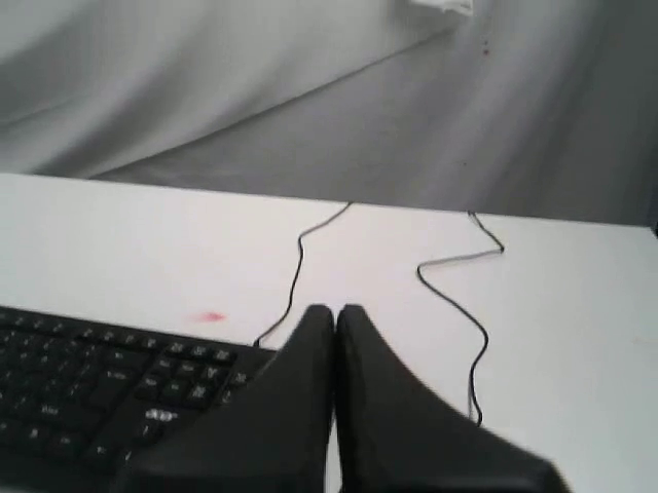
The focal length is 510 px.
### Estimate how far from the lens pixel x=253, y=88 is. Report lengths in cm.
Estimated at 120.2cm.

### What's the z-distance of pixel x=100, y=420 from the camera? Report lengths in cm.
32.9cm or so.

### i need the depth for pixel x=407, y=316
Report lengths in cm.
The camera is 47.8cm from pixel x=407, y=316.

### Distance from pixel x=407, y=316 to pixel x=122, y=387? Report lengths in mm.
My estimate is 252mm.

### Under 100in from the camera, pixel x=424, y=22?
yep

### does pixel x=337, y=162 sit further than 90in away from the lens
nope

